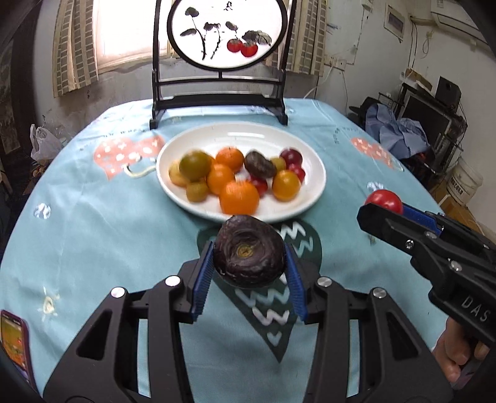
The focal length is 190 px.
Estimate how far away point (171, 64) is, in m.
0.816
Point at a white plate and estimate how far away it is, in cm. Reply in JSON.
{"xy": [243, 136], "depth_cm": 37.2}
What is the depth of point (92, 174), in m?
0.252
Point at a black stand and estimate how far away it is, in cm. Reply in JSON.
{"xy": [274, 102], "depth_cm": 50.5}
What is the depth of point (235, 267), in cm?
10.0
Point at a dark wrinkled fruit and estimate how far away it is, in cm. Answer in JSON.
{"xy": [248, 248], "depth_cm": 10.6}
